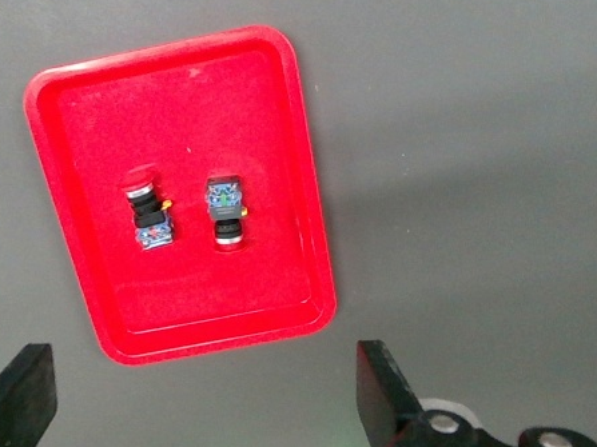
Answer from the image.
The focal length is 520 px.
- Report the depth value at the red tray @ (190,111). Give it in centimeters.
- The camera sees the red tray @ (190,111) at a depth of 52.3 cm.
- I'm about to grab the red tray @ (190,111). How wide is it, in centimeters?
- Width-wise, the red tray @ (190,111) comes in at 26.6 cm.
